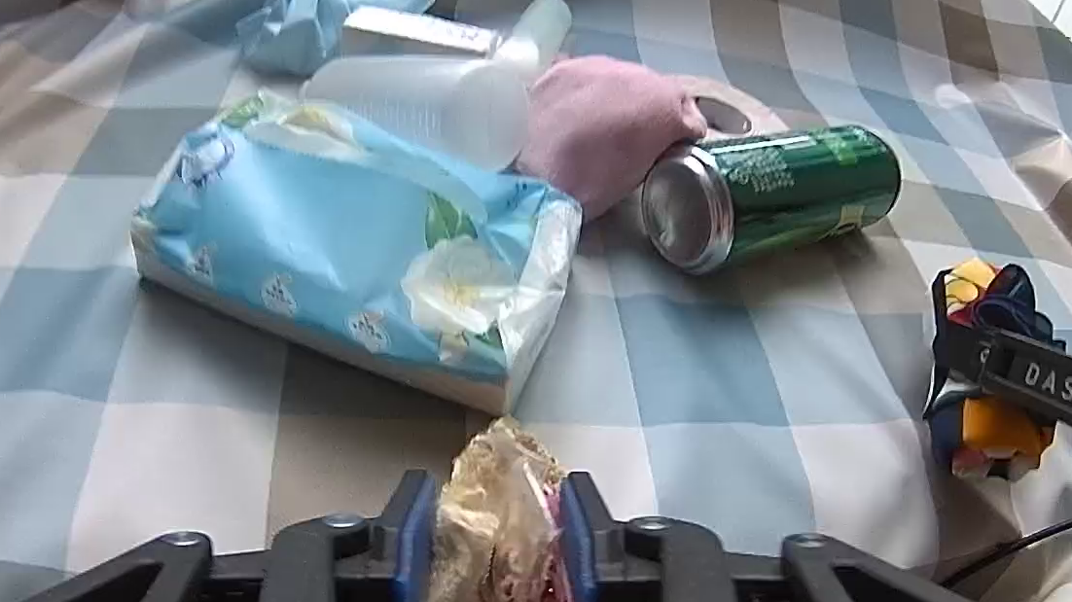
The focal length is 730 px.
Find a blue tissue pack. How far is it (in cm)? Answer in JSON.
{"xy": [408, 263], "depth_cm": 21.9}
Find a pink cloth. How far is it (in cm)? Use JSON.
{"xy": [602, 118], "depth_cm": 29.0}
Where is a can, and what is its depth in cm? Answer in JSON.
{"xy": [721, 201], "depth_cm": 27.4}
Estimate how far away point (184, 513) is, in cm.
20.1
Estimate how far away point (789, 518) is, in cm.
23.5
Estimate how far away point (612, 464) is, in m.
0.238
